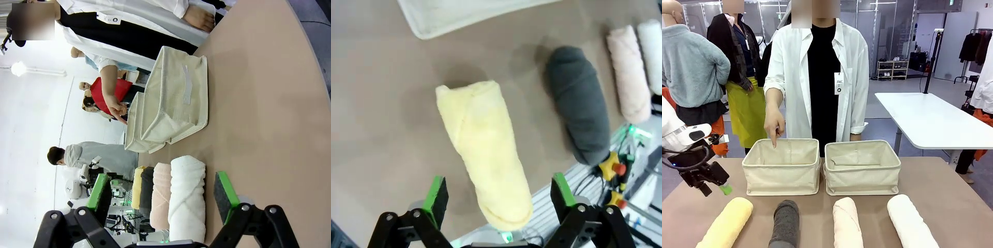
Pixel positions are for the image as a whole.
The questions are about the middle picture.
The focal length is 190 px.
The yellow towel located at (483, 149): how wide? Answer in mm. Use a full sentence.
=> Side to side, the width of the yellow towel located at (483, 149) is about 68 mm.
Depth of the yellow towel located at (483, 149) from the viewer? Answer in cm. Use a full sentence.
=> The range from the camera to the yellow towel located at (483, 149) is 21.3 cm.
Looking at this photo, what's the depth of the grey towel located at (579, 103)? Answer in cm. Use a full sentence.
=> Seen from the camera, the grey towel located at (579, 103) lies at a depth of 26.2 cm.
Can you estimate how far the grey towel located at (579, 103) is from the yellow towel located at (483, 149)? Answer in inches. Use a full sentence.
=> The real-world distance between the yellow towel located at (483, 149) and the grey towel located at (579, 103) is approximately 6.3 in.
